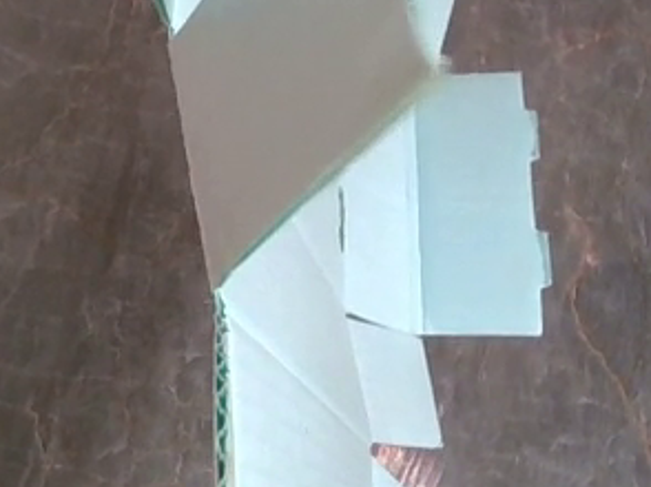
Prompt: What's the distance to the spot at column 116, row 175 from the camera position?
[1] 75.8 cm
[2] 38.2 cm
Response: 2

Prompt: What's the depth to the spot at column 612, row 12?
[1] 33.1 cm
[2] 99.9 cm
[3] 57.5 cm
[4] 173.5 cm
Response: 3

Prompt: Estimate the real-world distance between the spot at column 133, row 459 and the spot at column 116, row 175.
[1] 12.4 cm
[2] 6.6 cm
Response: 1

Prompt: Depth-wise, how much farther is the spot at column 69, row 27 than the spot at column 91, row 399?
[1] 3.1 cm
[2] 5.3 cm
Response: 2

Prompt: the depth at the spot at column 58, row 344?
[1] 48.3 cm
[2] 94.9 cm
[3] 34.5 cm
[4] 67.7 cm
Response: 3

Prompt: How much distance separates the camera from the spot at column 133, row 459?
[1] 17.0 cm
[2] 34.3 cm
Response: 2

